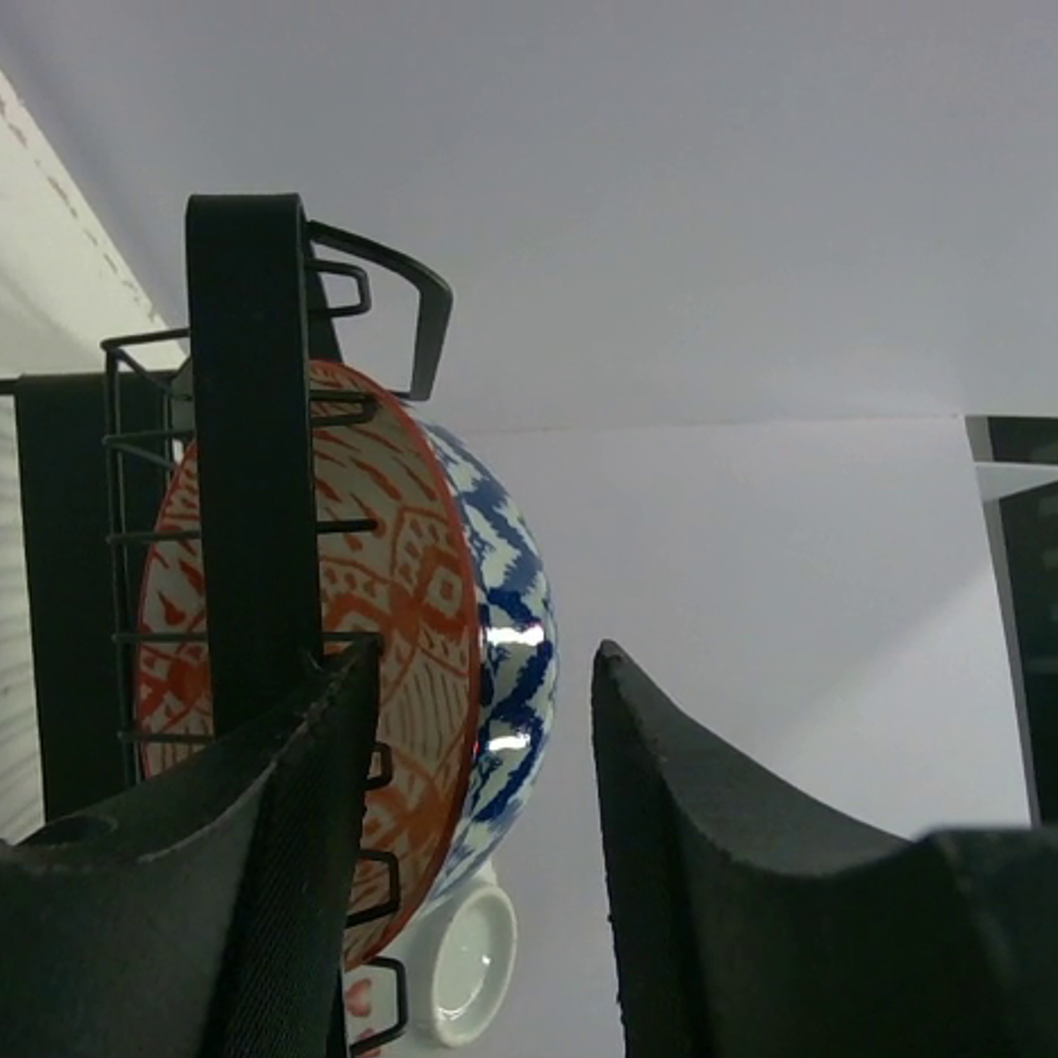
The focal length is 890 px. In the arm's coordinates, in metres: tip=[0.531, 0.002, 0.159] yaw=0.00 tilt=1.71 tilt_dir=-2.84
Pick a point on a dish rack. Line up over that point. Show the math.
Dish rack: at (263, 318)
Where the gripper would land: (473, 696)
Gap right in the picture ≈ -0.032 m
Gap up in the picture ≈ -0.056 m, after correcting for the viewing angle (in raw pixels, the point is above the landing spot)
Picture right, in the arm's axes = (cos(yaw), sin(yaw)) = (cos(0.00), sin(0.00)) = (1.000, 0.000)
Picture up, in the arm's axes = (-sin(yaw), cos(yaw)) = (0.000, 1.000)
Move = gap right × picture right + gap up × picture up = -0.032 × (1.000, 0.000) + (-0.056) × (0.000, 1.000) = (-0.032, -0.056) m
Target = tip + move = (0.531, 0.002) + (-0.032, -0.056) = (0.499, -0.054) m
Distance to move = √((-0.032)² + (-0.056)²) = 0.064 m
Lined up already (within 0.02 m)? 0.064 ≥ 0.02, so no
